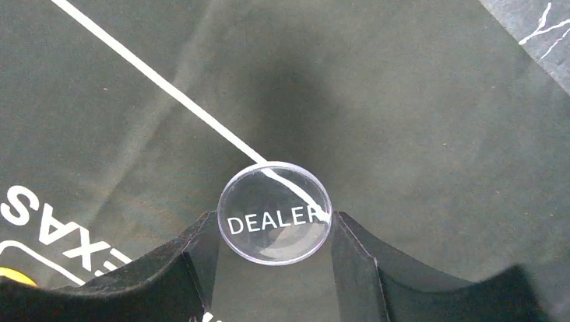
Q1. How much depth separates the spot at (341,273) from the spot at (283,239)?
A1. 24 mm

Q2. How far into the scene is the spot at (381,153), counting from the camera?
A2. 174 mm

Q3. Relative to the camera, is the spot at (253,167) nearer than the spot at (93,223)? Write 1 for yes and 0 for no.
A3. 1

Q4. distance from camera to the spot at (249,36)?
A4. 161 mm

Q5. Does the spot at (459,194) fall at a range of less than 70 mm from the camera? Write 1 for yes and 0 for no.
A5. 0

